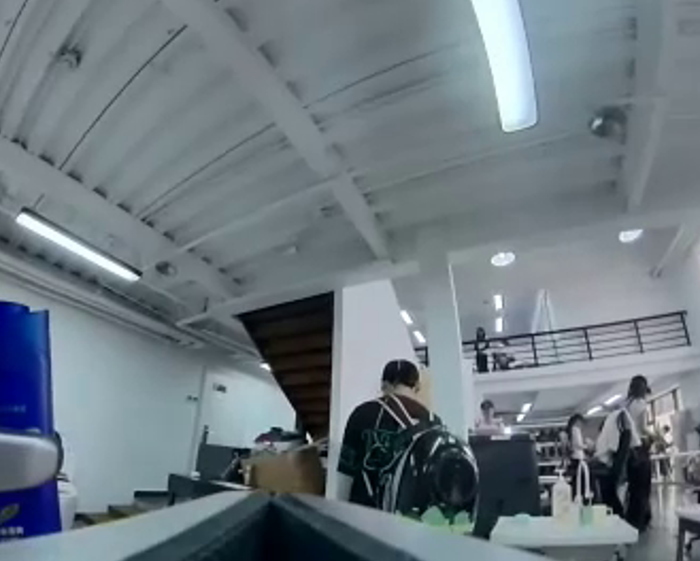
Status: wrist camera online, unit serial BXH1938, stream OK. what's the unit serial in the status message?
BXH1938
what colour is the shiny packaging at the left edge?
Blue
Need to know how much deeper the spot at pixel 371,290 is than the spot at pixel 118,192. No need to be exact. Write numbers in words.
One hundred sixty-nine centimetres
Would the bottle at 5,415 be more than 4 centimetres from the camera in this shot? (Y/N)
Y
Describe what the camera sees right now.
A low, upward-tilted view of a bright indoor space with a white beamed ceiling, a staircase, a railed upper level and several people, one facing away with a backpack.
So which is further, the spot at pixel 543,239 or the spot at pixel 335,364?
The spot at pixel 335,364
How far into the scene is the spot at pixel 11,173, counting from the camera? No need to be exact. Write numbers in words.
One hundred forty-three centimetres
